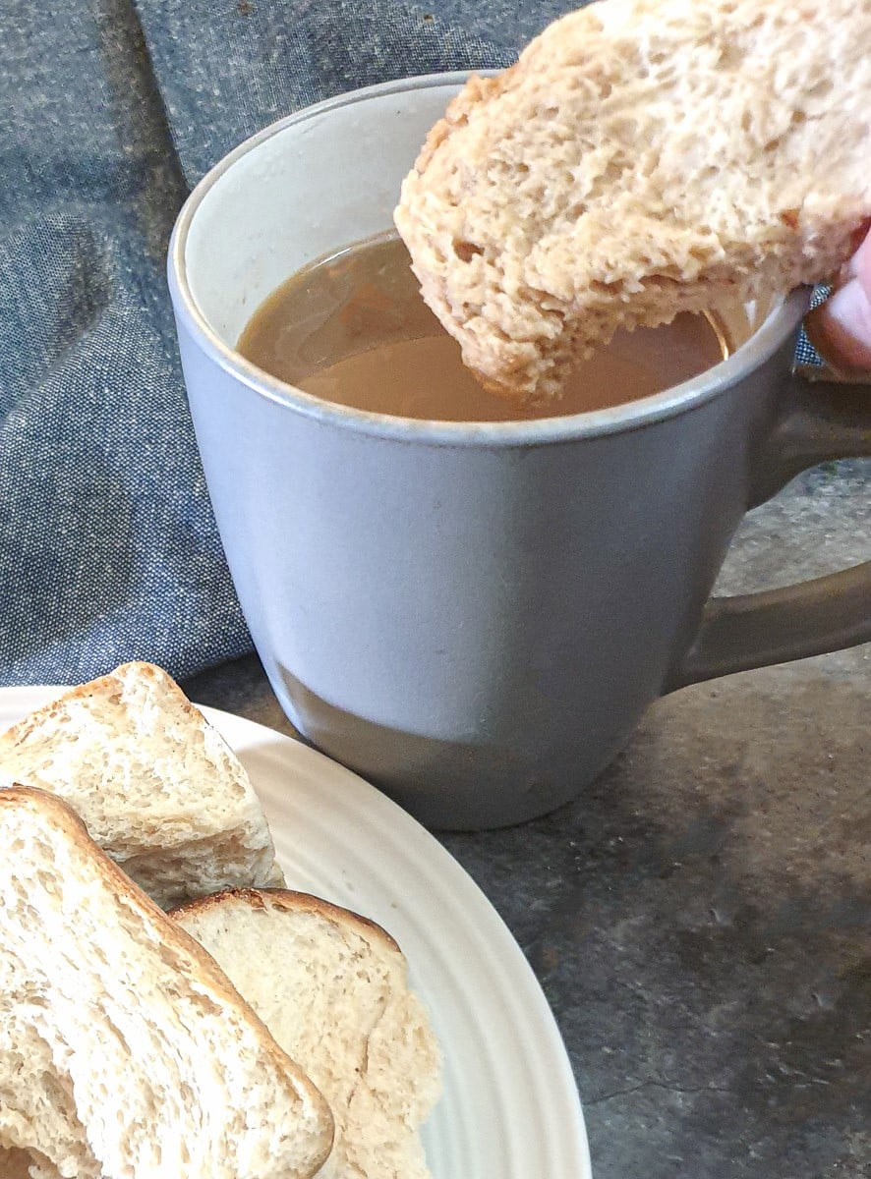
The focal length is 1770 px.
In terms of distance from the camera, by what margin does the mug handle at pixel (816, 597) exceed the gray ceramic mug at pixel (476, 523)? 0.040m
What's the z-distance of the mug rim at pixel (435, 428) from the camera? 0.226m
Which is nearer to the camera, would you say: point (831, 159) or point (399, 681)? point (831, 159)
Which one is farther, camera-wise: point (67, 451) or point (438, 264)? point (67, 451)
